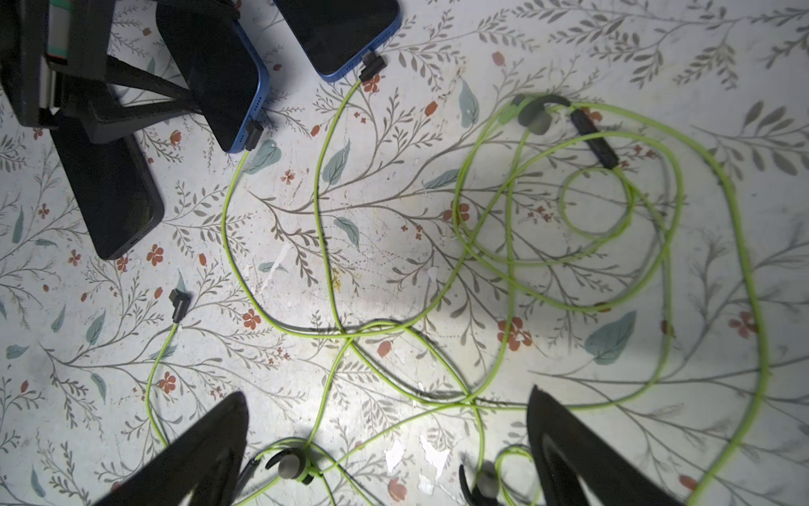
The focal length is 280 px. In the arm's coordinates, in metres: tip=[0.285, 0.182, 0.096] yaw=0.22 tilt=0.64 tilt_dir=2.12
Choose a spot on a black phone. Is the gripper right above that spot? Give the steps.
Black phone: pixel (110, 188)
Going straight down, the gripper lands at: (425, 355)
Gap right in the image ~ -0.264 m
Gap up in the image ~ 0.114 m
Image right, in the arm's axes = (cos(yaw), sin(yaw)) = (cos(0.22), sin(0.22)) = (0.976, 0.218)
Image up, in the arm's axes = (-sin(yaw), cos(yaw)) = (-0.218, 0.976)
Move = gap right * image right + gap up * image up = -0.264 * (0.976, 0.218) + 0.114 * (-0.218, 0.976) = (-0.283, 0.054) m
New position = tip + move = (0.285, 0.182) + (-0.283, 0.054) = (0.002, 0.236) m
Length of the move = sqrt((-0.283)**2 + 0.054**2) = 0.288 m
Lined up (within 0.02 m)? 0.288 >= 0.02, so no
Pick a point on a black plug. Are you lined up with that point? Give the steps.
Black plug: pixel (253, 133)
Going straight down, the gripper lands at: (425, 355)
Gap right in the image ~ -0.117 m
Gap up in the image ~ 0.139 m
Image right, in the arm's axes = (cos(yaw), sin(yaw)) = (cos(0.22), sin(0.22)) = (0.976, 0.218)
Image up, in the arm's axes = (-sin(yaw), cos(yaw)) = (-0.218, 0.976)
Move = gap right * image right + gap up * image up = -0.117 * (0.976, 0.218) + 0.139 * (-0.218, 0.976) = (-0.144, 0.110) m
New position = tip + move = (0.285, 0.182) + (-0.144, 0.110) = (0.141, 0.292) m
Length of the move = sqrt((-0.144)**2 + 0.110**2) = 0.181 m
Lined up (within 0.02 m)? 0.181 >= 0.02, so no
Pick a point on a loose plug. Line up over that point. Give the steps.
Loose plug: pixel (178, 302)
Going straight down, the gripper lands at: (425, 355)
Gap right in the image ~ -0.188 m
Gap up in the image ~ 0.027 m
Image right, in the arm's axes = (cos(yaw), sin(yaw)) = (cos(0.22), sin(0.22)) = (0.976, 0.218)
Image up, in the arm's axes = (-sin(yaw), cos(yaw)) = (-0.218, 0.976)
Move = gap right * image right + gap up * image up = -0.188 * (0.976, 0.218) + 0.027 * (-0.218, 0.976) = (-0.189, -0.015) m
New position = tip + move = (0.285, 0.182) + (-0.189, -0.015) = (0.096, 0.167) m
Length of the move = sqrt((-0.189)**2 + (-0.015)**2) = 0.190 m
Already lined up (within 0.02 m)? 0.190 >= 0.02, so no
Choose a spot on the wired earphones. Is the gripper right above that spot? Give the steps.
Wired earphones: pixel (348, 336)
Going straight down, the gripper lands at: (425, 355)
Gap right in the image ~ -0.050 m
Gap up in the image ~ 0.009 m
Image right, in the arm's axes = (cos(yaw), sin(yaw)) = (cos(0.22), sin(0.22)) = (0.976, 0.218)
Image up, in the arm's axes = (-sin(yaw), cos(yaw)) = (-0.218, 0.976)
Move = gap right * image right + gap up * image up = -0.050 * (0.976, 0.218) + 0.009 * (-0.218, 0.976) = (-0.051, -0.002) m
New position = tip + move = (0.285, 0.182) + (-0.051, -0.002) = (0.234, 0.180) m
Length of the move = sqrt((-0.051)**2 + (-0.002)**2) = 0.051 m
Lined up (within 0.02 m)? 0.051 >= 0.02, so no
